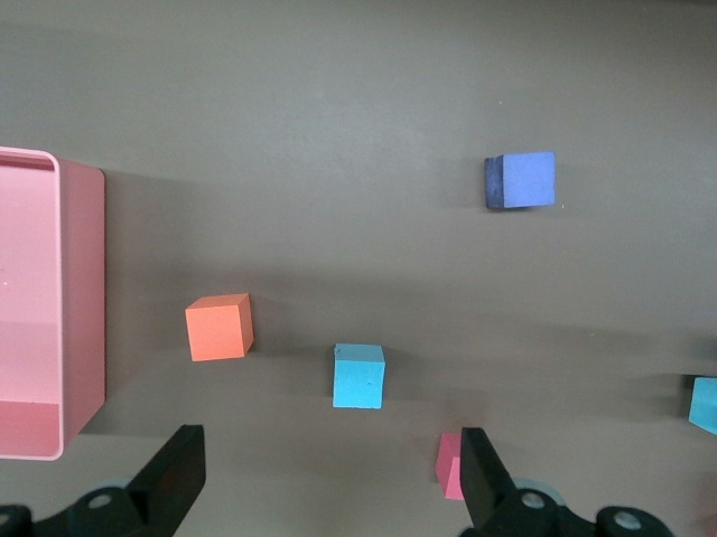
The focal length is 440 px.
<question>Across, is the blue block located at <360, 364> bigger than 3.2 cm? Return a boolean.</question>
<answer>true</answer>
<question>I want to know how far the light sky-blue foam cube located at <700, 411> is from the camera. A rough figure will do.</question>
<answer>56 cm</answer>
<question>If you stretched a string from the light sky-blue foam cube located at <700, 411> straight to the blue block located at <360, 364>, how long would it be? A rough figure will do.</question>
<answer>45 cm</answer>
